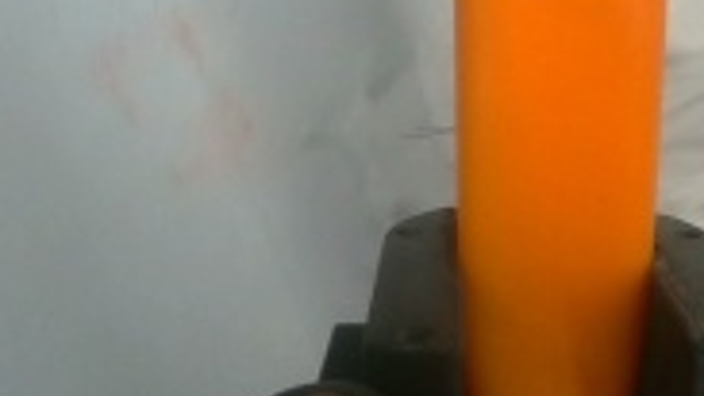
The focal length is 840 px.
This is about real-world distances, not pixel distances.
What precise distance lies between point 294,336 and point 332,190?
3.8cm

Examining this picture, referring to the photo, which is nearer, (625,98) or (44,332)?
(625,98)

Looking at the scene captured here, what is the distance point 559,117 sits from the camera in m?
0.083

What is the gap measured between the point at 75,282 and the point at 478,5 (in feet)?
0.532

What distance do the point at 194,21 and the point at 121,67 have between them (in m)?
0.023

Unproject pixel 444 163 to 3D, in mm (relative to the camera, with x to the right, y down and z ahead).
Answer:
(24, -9, 213)

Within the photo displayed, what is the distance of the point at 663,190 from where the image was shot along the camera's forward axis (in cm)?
20.3

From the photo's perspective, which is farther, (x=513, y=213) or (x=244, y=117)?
(x=244, y=117)

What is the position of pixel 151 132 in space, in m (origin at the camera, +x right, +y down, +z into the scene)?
(-0.051, -0.017, 0.228)

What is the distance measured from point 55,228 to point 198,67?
2.17 inches

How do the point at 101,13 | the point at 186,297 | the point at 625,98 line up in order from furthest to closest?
the point at 101,13, the point at 186,297, the point at 625,98

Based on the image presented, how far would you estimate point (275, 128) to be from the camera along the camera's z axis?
223mm

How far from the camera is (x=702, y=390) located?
0.071 metres

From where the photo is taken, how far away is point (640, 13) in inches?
3.17

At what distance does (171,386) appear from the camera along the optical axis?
206mm

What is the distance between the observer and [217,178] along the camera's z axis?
0.221 m

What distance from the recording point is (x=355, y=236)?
8.27 inches

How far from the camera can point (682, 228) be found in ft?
0.336

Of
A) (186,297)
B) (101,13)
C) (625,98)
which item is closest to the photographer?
(625,98)

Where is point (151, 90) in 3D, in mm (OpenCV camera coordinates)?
(-52, -28, 231)

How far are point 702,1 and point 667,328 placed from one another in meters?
0.156

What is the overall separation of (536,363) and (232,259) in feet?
0.445

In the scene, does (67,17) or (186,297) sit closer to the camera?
(186,297)
